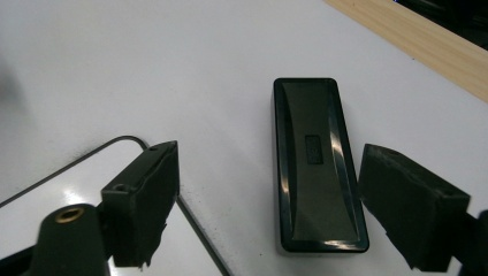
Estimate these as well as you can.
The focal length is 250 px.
The real-world width of the black oblong box at x=322, y=225 is close to 4.7 centimeters.
